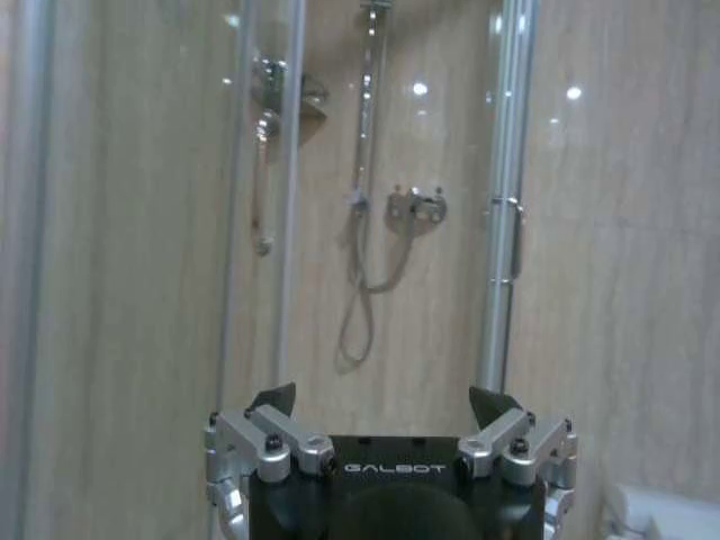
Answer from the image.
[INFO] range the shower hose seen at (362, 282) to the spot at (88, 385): 32 inches.
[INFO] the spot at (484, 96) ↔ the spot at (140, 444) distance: 47 inches.
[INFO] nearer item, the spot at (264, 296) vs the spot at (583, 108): The spot at (264, 296).
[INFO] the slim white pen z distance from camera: Not found.
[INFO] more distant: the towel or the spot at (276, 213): No towel in view.
